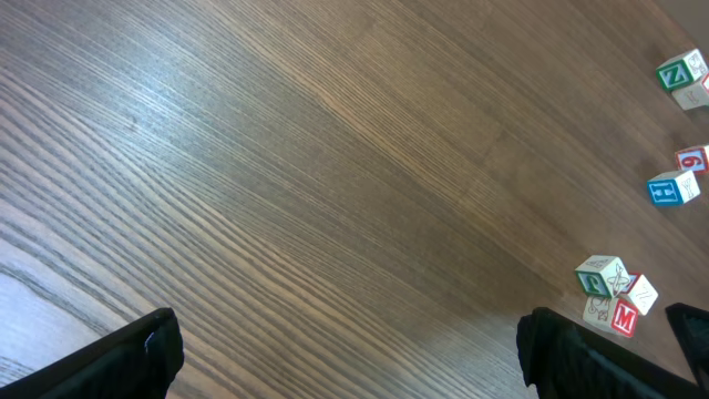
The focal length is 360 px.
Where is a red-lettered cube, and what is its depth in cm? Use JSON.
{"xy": [612, 314], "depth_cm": 34.2}
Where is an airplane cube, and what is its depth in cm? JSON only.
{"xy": [672, 187], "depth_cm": 38.8}
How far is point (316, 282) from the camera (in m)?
0.292
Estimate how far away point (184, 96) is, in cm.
27.5
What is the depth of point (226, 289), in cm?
27.2
